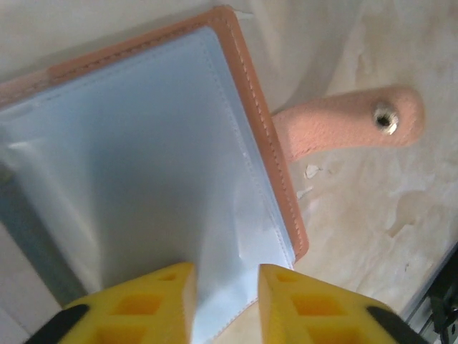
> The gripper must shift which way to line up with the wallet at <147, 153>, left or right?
left
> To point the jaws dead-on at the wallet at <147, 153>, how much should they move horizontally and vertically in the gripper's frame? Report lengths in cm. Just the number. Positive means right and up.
-2.4, 4.0
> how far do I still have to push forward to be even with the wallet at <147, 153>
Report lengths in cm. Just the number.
1.0
